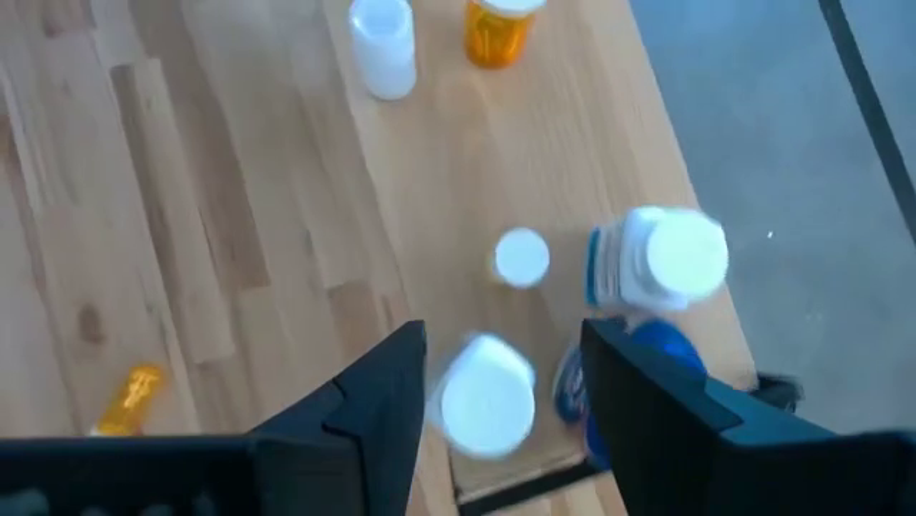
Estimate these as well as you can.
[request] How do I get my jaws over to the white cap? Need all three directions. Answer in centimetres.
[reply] 0.2 left, 6.2 down, 6.0 forward
